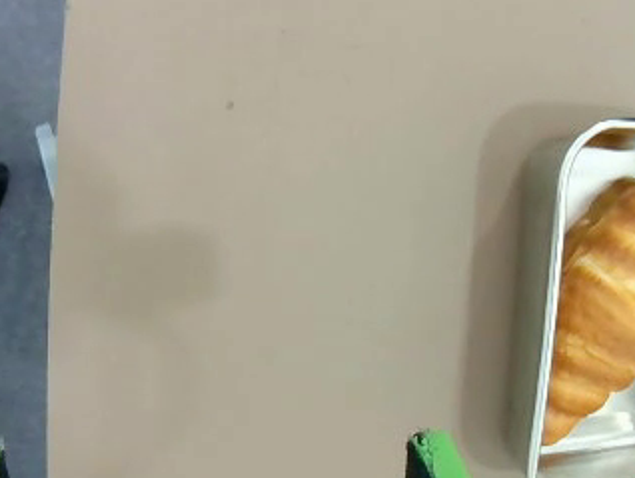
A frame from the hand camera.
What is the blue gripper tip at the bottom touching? The gripper tip at the bottom is green, not blue, and it isn't visibly touching any object.
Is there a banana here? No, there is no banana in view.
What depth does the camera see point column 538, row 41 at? Around 13.3 inches.
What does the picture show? A mostly bare beige tabletop seen from above, with a croissant in a metal tray at the right edge, a green gripper tip at the bottom and a grey-blue surface along the left.
